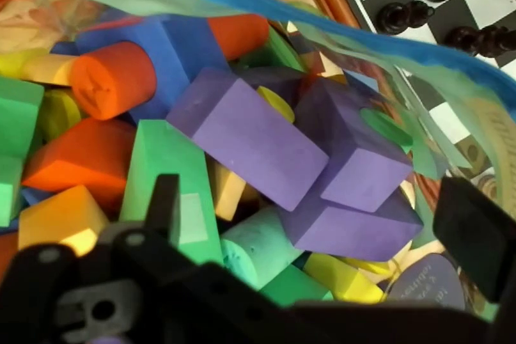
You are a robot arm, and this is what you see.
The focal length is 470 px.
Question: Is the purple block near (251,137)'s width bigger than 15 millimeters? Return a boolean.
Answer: true

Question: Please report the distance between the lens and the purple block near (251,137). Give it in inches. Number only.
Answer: 8.9

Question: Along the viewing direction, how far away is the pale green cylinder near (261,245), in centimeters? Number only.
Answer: 26.1

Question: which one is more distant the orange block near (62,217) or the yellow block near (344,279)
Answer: yellow block

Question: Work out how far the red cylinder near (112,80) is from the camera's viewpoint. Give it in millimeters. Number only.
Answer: 240

